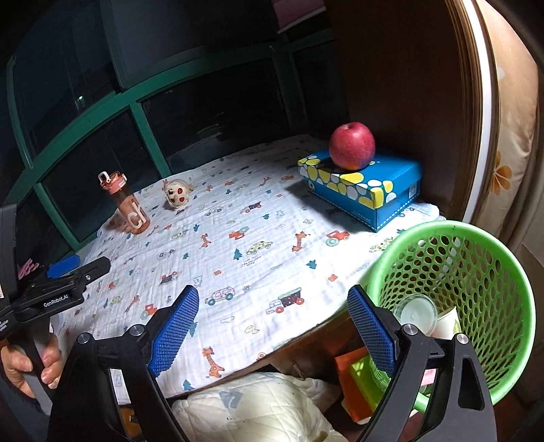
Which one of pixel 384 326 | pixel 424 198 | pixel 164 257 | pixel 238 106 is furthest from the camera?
pixel 238 106

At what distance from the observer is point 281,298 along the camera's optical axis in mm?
289

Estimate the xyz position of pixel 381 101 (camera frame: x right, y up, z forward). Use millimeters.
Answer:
(223, 263, 321)

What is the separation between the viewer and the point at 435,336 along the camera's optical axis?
239 millimetres

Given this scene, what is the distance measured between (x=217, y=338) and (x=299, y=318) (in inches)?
4.66

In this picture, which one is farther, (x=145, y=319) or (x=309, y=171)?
(x=309, y=171)

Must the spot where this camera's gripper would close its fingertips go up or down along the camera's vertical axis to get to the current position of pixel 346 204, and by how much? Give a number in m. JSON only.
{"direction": "up", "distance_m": 0.086}

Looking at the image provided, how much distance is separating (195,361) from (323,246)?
268 millimetres

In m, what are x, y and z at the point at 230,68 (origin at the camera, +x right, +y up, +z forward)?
(-0.163, 0.639, 0.624)

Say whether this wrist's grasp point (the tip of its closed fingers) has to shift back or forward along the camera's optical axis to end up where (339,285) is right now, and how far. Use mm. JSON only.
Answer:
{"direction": "forward", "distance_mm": 143}

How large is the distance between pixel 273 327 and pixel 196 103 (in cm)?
79.5

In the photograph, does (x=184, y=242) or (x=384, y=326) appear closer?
(x=384, y=326)

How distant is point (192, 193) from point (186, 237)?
25.8 centimetres

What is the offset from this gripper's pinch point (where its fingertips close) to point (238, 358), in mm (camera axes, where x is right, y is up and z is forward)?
(-43, -126, 102)

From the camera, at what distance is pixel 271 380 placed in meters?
0.312

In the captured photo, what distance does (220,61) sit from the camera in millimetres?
579

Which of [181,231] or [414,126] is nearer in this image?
[414,126]

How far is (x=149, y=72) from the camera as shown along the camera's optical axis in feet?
1.601

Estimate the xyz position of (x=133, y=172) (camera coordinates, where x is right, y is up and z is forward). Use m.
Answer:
(-0.563, 0.239, 0.695)

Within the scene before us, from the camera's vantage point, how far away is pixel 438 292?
0.950 feet

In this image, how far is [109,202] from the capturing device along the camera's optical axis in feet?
2.309

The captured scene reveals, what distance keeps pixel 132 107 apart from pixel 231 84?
397 millimetres

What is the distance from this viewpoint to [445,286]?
10.79 inches

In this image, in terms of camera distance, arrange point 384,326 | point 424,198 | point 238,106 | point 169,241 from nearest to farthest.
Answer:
point 384,326 → point 424,198 → point 169,241 → point 238,106

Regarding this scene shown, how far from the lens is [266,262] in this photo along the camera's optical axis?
1.165 feet

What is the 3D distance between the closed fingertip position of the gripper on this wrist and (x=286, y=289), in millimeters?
176

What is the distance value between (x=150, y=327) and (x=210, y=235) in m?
0.401
